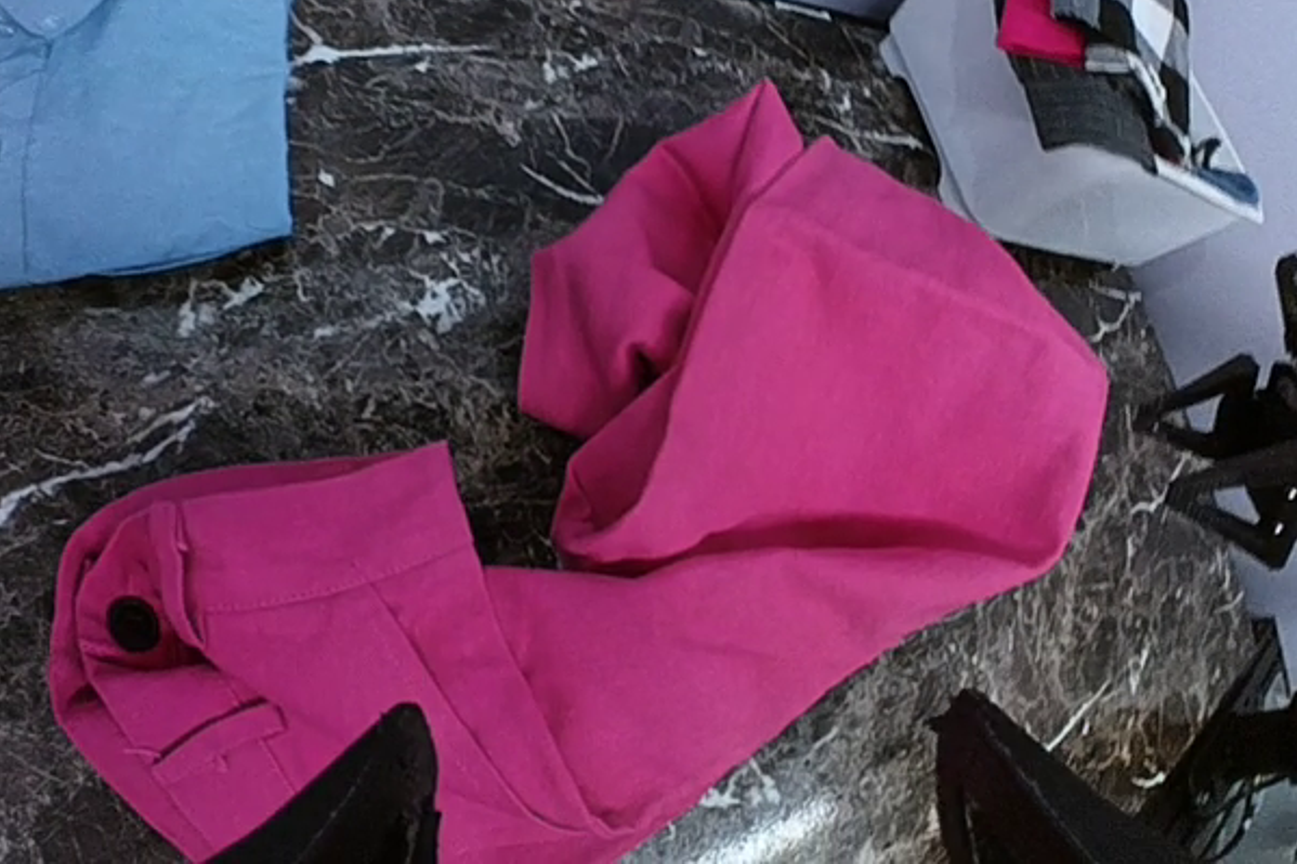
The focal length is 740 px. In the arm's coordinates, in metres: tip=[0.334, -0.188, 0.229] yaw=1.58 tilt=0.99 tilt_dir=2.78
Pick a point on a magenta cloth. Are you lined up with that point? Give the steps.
Magenta cloth: at (836, 410)
Going straight down, the gripper lands at: (451, 708)
Gap right in the picture ≈ 0.152 m
Gap up in the picture ≈ 0.127 m
Picture right, in the arm's axes = (cos(yaw), sin(yaw)) = (cos(1.58), sin(1.58)) = (-0.009, 1.000)
Picture up, in the arm's axes = (-sin(yaw), cos(yaw)) = (-1.000, -0.009)
Move = gap right · picture right + gap up · picture up = 0.152 · (-0.009, 1.000) + 0.127 · (-1.000, -0.009) = (-0.128, 0.151) m
New position = tip + move = (0.334, -0.188) + (-0.128, 0.151) = (0.206, -0.037) m
Length of the move = √((-0.128)² + 0.151²) = 0.198 m
Lined up (within 0.02 m)? 0.198 ≥ 0.02, so no
